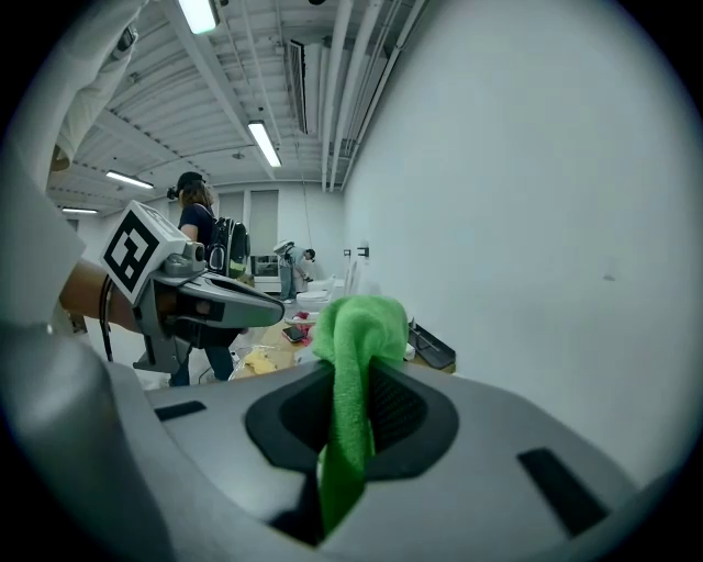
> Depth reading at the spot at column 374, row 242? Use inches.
61.9
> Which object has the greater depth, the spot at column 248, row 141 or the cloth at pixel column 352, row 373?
spot at column 248, row 141
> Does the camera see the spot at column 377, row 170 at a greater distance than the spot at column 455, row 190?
yes
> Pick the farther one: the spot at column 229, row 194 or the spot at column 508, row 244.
spot at column 229, row 194
